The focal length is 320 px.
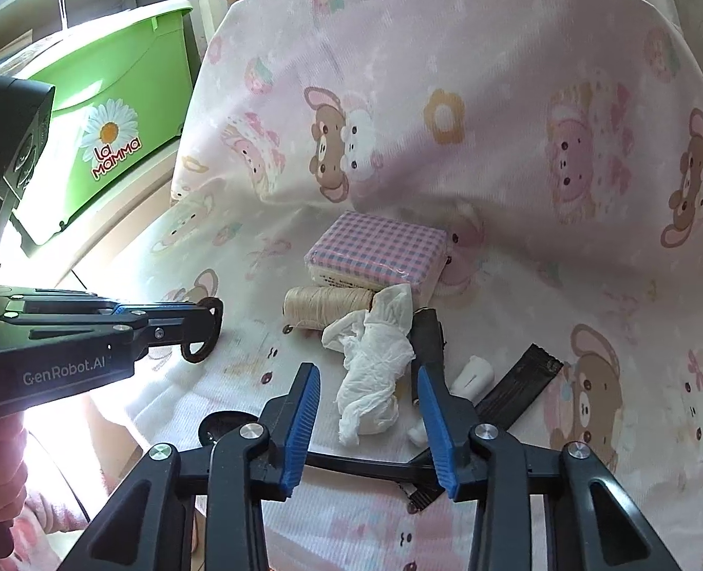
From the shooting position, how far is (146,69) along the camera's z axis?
0.351 metres

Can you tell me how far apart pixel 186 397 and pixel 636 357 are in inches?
10.68

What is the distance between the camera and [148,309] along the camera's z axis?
129mm

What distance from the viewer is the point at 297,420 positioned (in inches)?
3.20

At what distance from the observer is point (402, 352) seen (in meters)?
0.143

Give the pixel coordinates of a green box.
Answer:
[113, 72]

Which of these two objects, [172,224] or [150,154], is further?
[150,154]

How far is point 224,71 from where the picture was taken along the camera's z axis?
19.9 cm

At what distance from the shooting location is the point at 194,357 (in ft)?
0.573

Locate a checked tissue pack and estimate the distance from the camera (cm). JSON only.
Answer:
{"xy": [377, 257], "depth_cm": 17.7}

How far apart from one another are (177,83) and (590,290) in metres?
0.663

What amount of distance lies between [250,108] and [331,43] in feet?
0.304

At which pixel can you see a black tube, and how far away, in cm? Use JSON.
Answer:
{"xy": [429, 342], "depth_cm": 15.2}

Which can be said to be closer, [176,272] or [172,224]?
[176,272]

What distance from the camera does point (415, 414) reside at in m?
0.140

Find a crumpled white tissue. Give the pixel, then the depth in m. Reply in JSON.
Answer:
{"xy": [372, 370], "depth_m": 0.137}

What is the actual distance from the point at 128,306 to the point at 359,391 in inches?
4.70

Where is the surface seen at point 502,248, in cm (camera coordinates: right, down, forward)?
(10.3, -2.6, 19.8)

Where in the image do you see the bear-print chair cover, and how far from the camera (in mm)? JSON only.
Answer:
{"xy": [472, 124], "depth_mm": 153}

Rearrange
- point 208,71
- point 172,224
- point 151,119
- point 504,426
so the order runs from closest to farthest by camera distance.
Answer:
point 504,426, point 208,71, point 172,224, point 151,119

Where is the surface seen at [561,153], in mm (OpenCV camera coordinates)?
(115, -74, 136)

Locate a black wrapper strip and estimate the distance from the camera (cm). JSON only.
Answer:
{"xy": [521, 385], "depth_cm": 13.3}

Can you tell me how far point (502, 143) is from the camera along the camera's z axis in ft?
0.495
